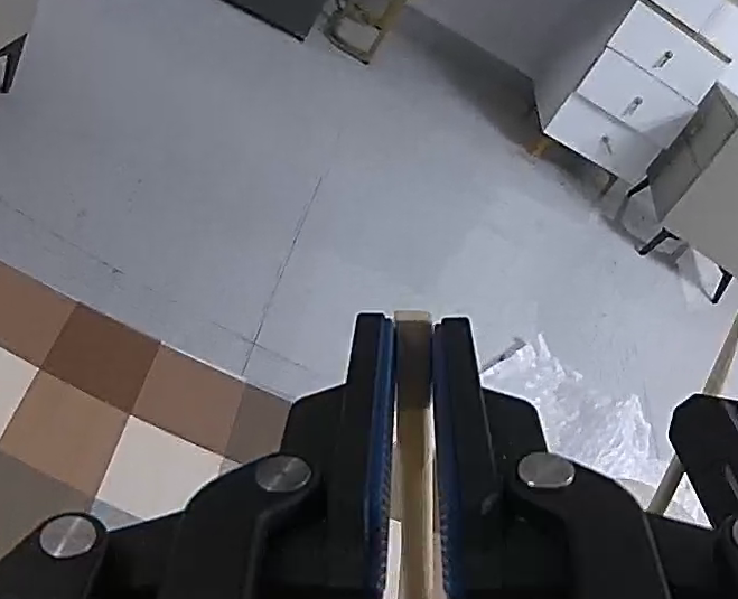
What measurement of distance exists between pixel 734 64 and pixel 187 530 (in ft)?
8.124

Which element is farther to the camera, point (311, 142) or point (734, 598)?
point (311, 142)

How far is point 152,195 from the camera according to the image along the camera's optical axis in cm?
109.0

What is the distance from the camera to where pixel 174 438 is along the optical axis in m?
0.415

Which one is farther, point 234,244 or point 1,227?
point 234,244

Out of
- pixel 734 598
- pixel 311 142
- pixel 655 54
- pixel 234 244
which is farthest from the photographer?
pixel 655 54

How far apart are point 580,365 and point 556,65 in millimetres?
1120

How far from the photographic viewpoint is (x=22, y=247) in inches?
34.57

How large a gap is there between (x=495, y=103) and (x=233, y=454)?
1.898 metres

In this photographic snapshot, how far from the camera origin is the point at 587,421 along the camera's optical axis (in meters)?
1.157

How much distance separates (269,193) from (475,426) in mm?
1193

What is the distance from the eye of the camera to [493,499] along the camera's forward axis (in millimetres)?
82

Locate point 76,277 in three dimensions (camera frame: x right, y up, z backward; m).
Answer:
(-0.404, 0.019, -0.901)

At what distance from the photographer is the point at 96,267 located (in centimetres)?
93.1

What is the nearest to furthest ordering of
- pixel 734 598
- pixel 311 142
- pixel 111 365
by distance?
pixel 734 598 < pixel 111 365 < pixel 311 142

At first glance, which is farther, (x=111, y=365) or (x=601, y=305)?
(x=601, y=305)

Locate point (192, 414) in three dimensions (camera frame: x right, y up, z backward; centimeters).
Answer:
(-11.3, -7.7, -43.3)

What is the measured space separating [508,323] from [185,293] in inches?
25.64

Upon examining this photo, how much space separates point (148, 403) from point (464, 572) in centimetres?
38.0

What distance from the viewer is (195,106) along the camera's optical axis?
4.298ft

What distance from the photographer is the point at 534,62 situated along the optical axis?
2229 millimetres

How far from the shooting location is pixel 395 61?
194.4cm

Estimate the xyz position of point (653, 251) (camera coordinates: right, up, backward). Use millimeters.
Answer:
(849, 123, -1949)
